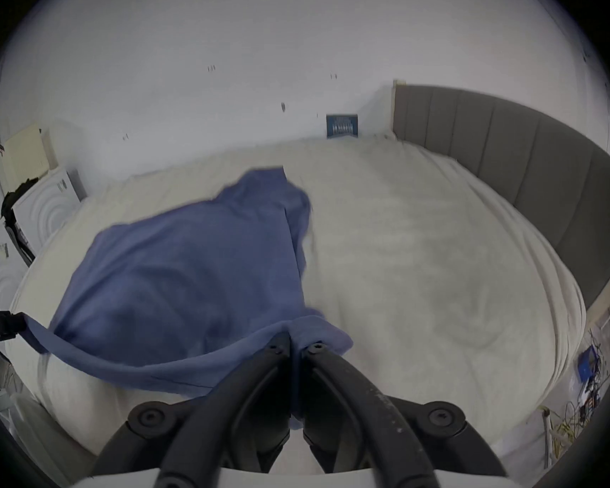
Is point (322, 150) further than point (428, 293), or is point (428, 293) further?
point (322, 150)

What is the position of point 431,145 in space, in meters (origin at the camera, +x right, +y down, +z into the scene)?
(0.490, -0.379, 0.622)

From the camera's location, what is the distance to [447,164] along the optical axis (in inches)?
20.45

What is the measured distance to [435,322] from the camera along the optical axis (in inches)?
8.49

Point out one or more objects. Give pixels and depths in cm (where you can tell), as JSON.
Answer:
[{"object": "shirt", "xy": [186, 270], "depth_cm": 30.1}, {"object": "grey headboard", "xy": [532, 174]}]

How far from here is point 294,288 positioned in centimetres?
27.1

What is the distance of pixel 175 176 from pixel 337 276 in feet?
2.609

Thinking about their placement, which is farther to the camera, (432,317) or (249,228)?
(249,228)

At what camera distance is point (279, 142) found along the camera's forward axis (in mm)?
995

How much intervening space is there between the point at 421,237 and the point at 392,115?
0.890 m

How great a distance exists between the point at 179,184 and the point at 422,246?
750 millimetres

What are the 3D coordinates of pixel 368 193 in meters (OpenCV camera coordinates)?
(0.148, -0.118, 0.445)

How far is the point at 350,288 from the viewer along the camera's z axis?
269 mm

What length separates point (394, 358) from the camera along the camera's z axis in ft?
0.635

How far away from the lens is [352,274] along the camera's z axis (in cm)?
28.7

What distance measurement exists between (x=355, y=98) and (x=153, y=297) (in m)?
1.180

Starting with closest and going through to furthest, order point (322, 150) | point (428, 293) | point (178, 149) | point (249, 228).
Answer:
1. point (428, 293)
2. point (249, 228)
3. point (322, 150)
4. point (178, 149)

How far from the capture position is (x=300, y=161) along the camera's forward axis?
2.086 feet
